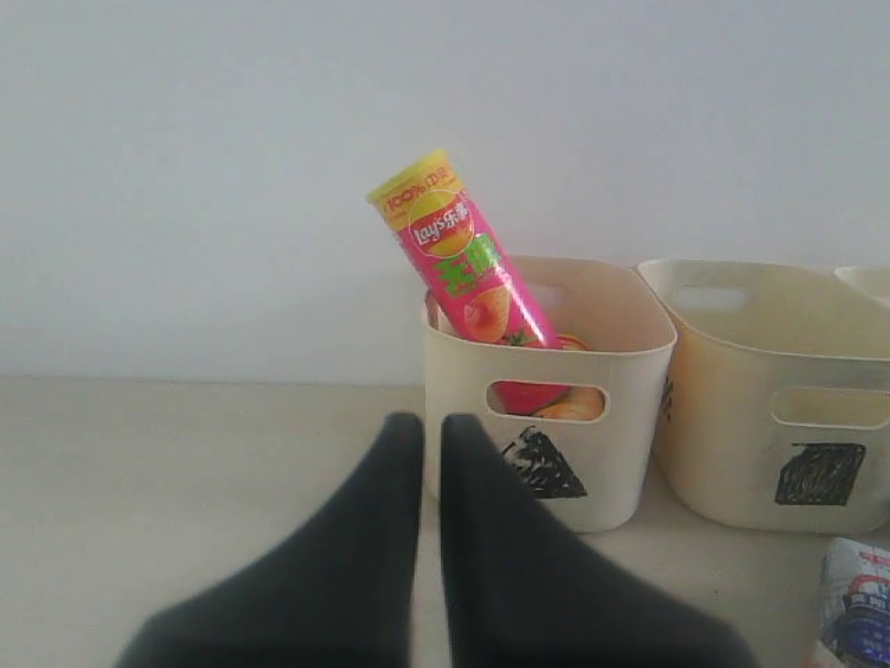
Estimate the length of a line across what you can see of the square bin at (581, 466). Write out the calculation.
Actual size ≈ 15.8 cm
Opposite edges: (426, 359), (657, 412)
Apparent size = √((657 - 426)² + (412 - 359)²) = 237 px
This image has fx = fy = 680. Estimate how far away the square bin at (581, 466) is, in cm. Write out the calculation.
Distance from the camera = focal length · actual size / apparent size = 680 · 15.8 / 237 = 45.3 cm
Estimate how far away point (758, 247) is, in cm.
65.5
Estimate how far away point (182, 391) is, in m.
0.681
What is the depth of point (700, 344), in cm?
47.1
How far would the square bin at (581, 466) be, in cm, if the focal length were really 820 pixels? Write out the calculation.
Distance from the camera = focal length · actual size / apparent size = 820 · 15.8 / 237 = 54.7 cm
